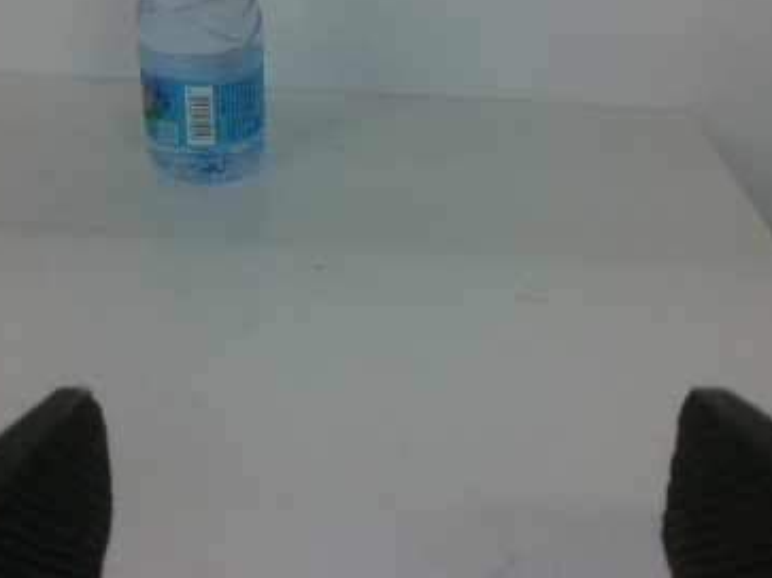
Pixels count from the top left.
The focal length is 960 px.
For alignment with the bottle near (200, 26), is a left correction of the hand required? Yes.
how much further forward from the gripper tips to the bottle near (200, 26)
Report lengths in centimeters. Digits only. 38.3
